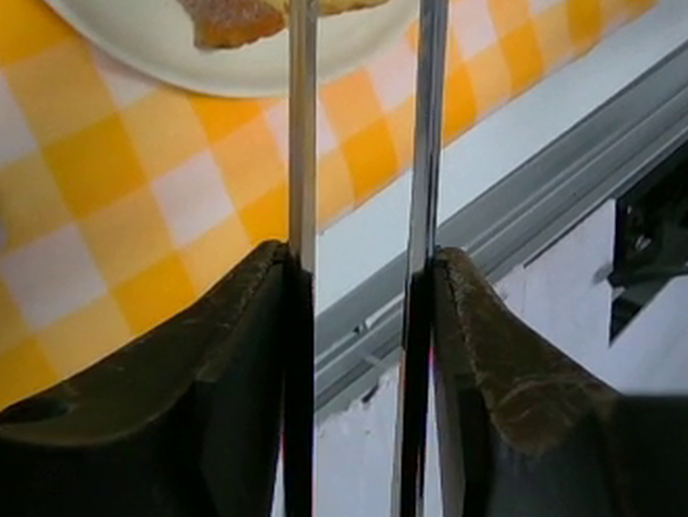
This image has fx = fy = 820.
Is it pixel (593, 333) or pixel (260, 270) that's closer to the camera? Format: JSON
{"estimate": "pixel (260, 270)"}
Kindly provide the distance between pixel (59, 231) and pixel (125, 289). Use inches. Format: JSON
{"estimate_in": 1.2}
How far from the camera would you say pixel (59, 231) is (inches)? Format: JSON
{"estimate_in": 9.8}
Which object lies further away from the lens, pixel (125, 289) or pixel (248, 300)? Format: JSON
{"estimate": "pixel (125, 289)"}
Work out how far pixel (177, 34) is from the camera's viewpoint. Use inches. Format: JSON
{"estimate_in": 9.8}
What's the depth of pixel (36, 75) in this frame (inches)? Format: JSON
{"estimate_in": 9.0}
